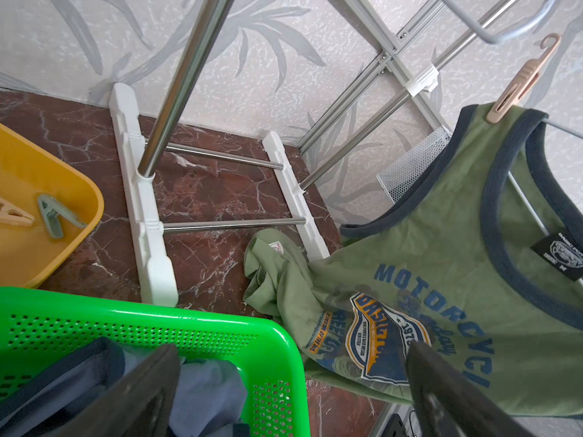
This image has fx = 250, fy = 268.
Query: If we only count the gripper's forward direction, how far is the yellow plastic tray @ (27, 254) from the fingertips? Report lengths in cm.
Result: 17.3 centimetres
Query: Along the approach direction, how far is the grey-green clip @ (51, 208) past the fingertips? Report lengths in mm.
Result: 215 millimetres
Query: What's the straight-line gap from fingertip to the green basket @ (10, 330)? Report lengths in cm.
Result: 27.9 centimetres
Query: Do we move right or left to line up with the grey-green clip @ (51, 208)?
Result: left
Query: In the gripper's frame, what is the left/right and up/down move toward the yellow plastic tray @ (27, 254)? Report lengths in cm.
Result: left by 30.6 centimetres; down by 7.5 centimetres
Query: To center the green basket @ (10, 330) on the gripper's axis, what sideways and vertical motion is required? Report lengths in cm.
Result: left by 24.8 centimetres; down by 9.2 centimetres
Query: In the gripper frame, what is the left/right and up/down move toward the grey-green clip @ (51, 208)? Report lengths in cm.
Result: left by 29.9 centimetres; down by 4.0 centimetres
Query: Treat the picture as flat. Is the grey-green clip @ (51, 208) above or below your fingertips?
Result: above
